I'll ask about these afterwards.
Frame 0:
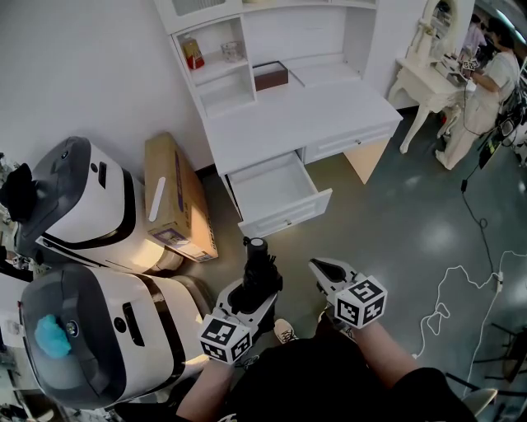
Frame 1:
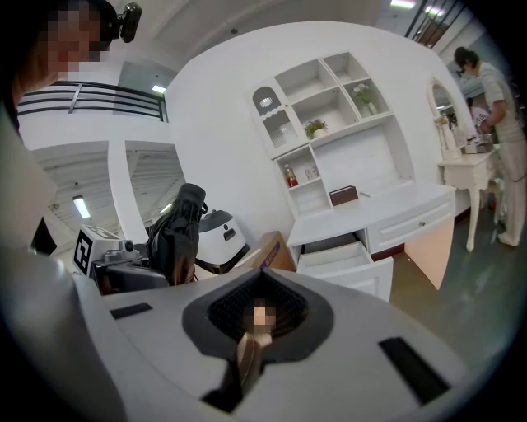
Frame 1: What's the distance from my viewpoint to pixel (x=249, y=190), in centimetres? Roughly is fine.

Roughly 129 cm

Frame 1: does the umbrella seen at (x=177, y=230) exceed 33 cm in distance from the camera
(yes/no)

No

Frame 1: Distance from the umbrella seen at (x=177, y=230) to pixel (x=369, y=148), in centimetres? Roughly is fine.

Roughly 132 cm

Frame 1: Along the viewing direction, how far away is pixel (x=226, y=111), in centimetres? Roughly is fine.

Roughly 116 cm

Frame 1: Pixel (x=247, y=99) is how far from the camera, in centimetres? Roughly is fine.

Roughly 82 cm

